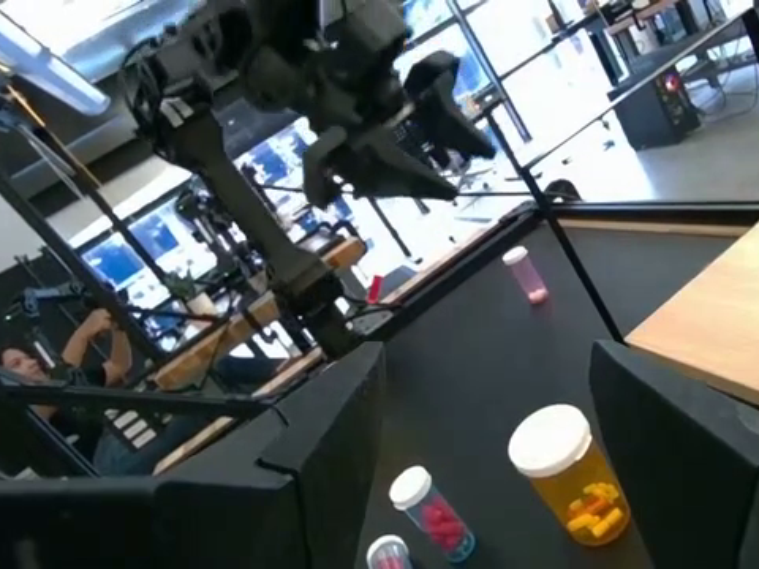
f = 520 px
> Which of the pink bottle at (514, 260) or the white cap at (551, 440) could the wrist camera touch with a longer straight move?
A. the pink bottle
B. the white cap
A.
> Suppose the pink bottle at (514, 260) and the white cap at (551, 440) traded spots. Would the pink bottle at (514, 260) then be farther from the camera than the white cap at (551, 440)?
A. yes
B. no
B.
